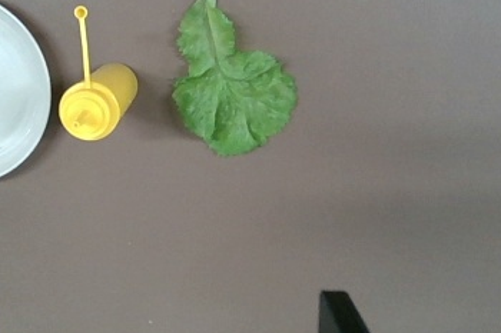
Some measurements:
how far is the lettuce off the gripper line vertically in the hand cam 0.6 inches up
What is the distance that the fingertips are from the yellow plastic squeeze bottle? 10.7 inches
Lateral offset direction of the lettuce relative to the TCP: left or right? right
